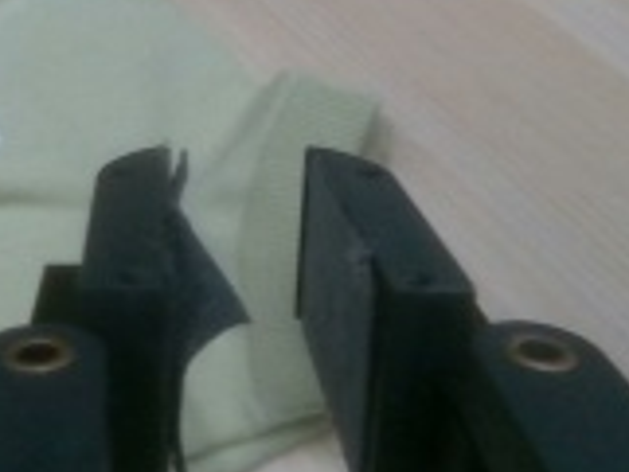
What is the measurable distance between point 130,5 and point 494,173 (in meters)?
0.10

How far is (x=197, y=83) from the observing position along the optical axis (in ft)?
0.67

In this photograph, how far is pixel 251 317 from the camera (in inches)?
6.47

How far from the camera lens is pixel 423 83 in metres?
0.20

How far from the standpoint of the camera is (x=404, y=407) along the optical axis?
0.07m

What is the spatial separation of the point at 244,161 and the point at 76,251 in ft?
0.13

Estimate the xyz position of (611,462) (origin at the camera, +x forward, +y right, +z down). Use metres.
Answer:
(0.057, 0.017, 0.013)

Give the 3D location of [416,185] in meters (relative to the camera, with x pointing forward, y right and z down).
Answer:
(0.188, 0.021, -0.011)

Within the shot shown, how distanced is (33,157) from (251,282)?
6.2 cm

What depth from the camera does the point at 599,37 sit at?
0.706ft

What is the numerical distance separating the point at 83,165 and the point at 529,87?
104 mm

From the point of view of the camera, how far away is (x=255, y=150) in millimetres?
179

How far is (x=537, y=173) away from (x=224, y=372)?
0.08 meters

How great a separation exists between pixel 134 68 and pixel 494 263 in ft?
0.31

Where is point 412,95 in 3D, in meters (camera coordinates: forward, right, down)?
(0.203, 0.022, -0.033)

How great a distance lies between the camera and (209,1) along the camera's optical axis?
220 mm

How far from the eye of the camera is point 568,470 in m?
0.06

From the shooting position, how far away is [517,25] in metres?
0.22
